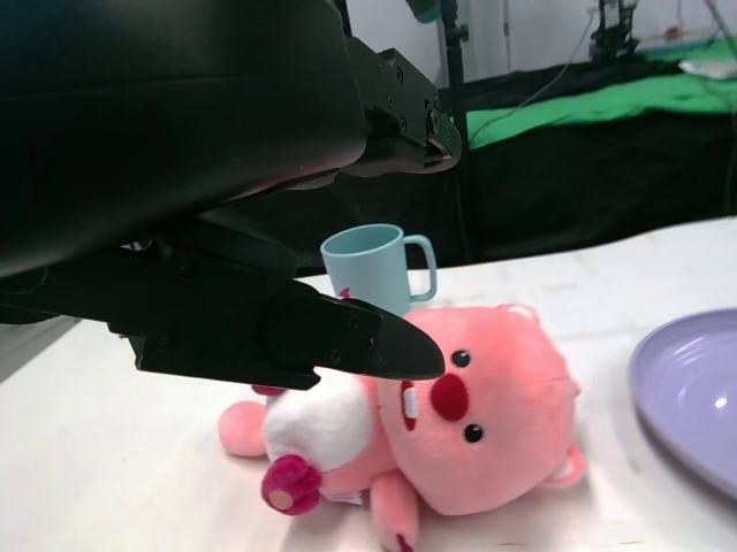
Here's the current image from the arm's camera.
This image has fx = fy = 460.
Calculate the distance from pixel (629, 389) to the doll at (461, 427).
18 cm
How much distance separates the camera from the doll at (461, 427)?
Looks like 24 cm.
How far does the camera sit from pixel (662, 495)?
Approximately 26 cm.
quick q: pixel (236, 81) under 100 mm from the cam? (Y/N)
Y
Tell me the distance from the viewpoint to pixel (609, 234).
Somewhere near 95 cm.
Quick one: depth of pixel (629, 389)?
34 cm or so.
